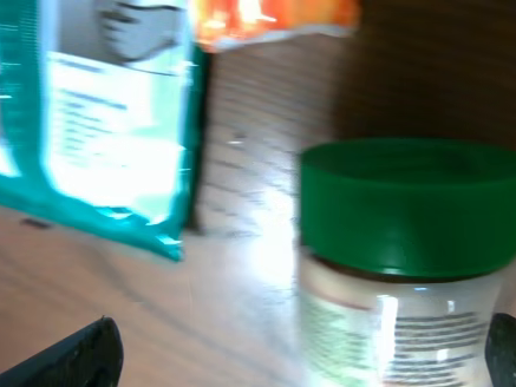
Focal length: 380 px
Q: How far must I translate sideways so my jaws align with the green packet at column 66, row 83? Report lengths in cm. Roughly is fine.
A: left by 9cm
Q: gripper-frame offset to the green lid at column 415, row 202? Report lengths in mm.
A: right by 29mm; up by 34mm; forward by 14mm
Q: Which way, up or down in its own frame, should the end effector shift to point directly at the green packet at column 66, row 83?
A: up
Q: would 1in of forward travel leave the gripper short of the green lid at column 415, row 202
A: no
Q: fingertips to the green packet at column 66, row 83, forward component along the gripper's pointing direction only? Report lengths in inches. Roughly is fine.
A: around 3in
